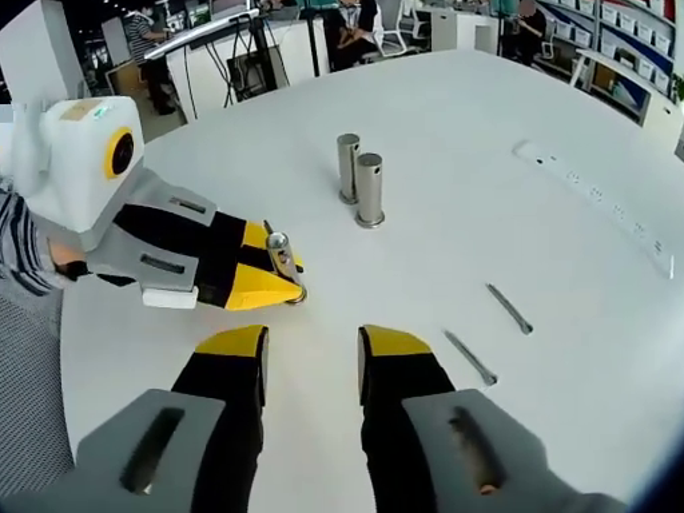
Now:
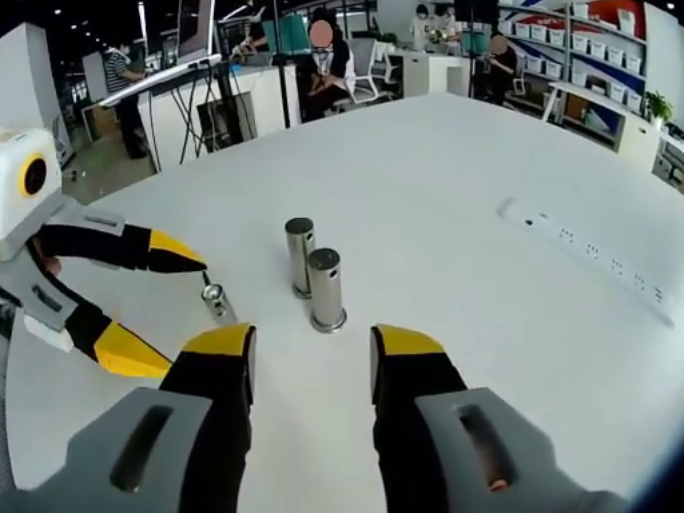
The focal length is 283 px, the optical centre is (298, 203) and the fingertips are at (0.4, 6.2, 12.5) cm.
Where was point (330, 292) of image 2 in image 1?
[373, 186]
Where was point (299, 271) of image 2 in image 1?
[346, 179]
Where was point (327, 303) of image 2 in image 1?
[370, 197]
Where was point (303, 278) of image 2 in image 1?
[350, 185]
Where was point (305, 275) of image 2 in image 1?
[351, 182]
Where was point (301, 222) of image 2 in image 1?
[349, 137]
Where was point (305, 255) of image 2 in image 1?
[352, 162]
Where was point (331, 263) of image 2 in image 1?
[376, 163]
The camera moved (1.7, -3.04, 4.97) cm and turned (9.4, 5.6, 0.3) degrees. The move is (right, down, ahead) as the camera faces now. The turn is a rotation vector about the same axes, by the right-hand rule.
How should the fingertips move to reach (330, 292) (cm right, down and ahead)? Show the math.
Match in image 1: (373, 186)
Lens distortion: small
Without the rotation = (373, 186) rotated by (-9.4, -5.6, -0.3) degrees = (344, 232)
Shift in y = 232 − 292 = -60 px
Pixels from centre = 232 − 203 = 29 px
Depth = (focal length × move down − pixels from centre × move ahead) ÷ shift = (283 × (-3.04) − 29 × 4.97) ÷ (-60) = (-860.32 − 144.13) ÷ (-60) = -1004.45 ÷ (-60) = 16.7 cm
Right of the camera ≈ 1.9 cm
Down from the camera ≈ 5.5 cm
From the fingertips = (right, down, depth) − fingertips = (1.9, 5.5, 16.7) − (0.4, 6.2, 12.5) = (1.5, -0.7, 4.2) cm
Would closing now pinch that exact spot? no
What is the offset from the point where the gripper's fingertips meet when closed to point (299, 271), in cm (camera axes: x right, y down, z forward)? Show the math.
Match in image 1: (346, 179)
Lens distortion: small
Without the rotation = (346, 179) rotated by (-9.4, -5.6, -0.3) degrees = (318, 225)
Shift in y = 225 − 271 = -46 px
Pixels from centre = 225 − 203 = 22 px
Depth = (focal length × move down − pixels from centre × move ahead) ÷ shift = (283 × (-3.04) − 22 × 4.97) ÷ (-46) = (-860.32 − 109.34) ÷ (-46) = -969.66 ÷ (-46) = 21.1 cm
Right of the camera = (x − centre x) × depth ÷ focal length = (299 − 298) × 21.1 ÷ 283 = 0.1 cm
Down from the camera = (y − centre y) × depth ÷ focal length = (271 − 203) × 21.1 ÷ 283 = 5.1 cm
From the fingertips = (right, down, depth) − fingertips = (0.1, 5.1, 21.1) − (0.4, 6.2, 12.5) = (-0.3, -1.1, 8.6) cm
Would closing now pinch that exact spot? no
